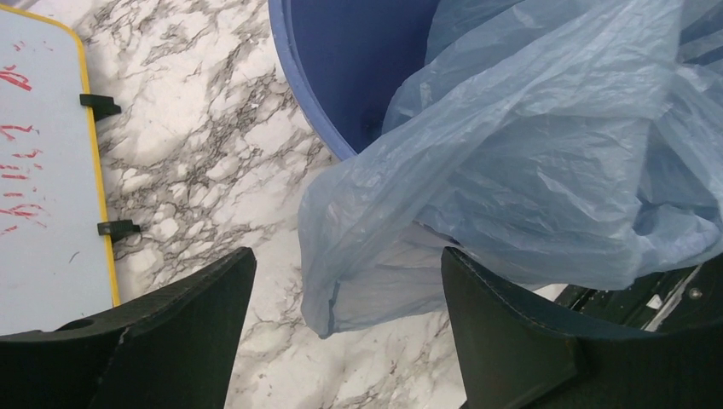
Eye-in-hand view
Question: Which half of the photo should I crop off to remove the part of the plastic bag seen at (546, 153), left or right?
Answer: right

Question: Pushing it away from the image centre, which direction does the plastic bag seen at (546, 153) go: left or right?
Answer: right

